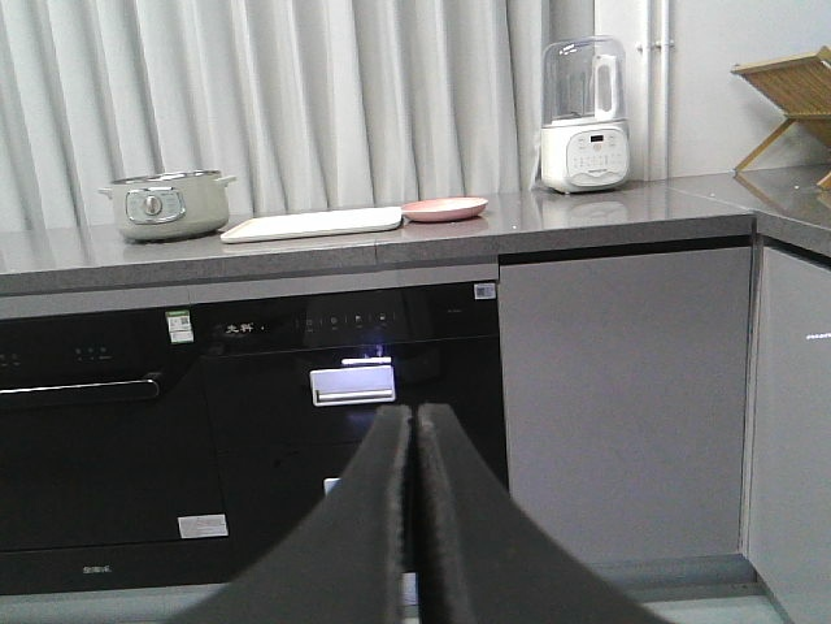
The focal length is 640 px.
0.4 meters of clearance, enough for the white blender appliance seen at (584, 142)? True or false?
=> true
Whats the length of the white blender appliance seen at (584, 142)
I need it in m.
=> I make the white blender appliance seen at (584, 142) about 0.36 meters.
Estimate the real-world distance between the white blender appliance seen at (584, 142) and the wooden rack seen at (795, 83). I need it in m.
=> 0.47 meters or so.
